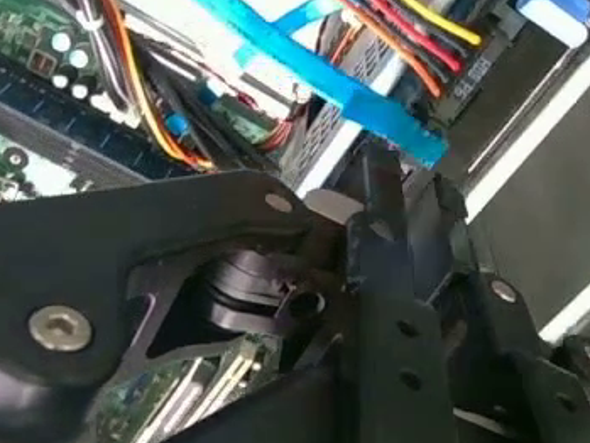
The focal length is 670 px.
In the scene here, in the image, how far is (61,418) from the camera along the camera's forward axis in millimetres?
68

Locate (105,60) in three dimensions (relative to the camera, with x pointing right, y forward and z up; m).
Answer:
(-0.069, 0.254, 0.059)

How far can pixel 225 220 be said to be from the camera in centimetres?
10.1

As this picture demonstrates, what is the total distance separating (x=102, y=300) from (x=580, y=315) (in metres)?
0.15

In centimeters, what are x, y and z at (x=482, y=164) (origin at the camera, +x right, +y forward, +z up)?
(5.0, 17.7, 1.5)

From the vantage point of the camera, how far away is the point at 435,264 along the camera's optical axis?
0.431 ft

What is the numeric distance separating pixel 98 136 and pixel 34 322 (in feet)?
0.82

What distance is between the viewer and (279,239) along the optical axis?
0.11m

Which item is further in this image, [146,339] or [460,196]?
[460,196]

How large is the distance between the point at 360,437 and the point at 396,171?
0.08 meters

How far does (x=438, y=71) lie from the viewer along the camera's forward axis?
0.16 metres

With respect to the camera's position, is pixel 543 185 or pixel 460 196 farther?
pixel 543 185

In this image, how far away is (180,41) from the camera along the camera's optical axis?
26.6cm

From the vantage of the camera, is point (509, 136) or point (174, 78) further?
point (174, 78)

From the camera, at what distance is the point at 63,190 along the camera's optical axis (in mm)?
349

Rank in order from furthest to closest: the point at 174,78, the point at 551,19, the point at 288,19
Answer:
the point at 174,78
the point at 288,19
the point at 551,19

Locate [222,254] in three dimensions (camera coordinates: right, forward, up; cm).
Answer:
(-1.1, 10.1, -0.5)

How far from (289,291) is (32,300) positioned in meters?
0.04

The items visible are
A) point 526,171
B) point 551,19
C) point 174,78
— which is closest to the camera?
point 551,19

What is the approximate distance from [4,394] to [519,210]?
0.814ft

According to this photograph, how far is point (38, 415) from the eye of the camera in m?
0.07

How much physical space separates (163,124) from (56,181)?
3.80 inches

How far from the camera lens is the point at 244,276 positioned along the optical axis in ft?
0.35
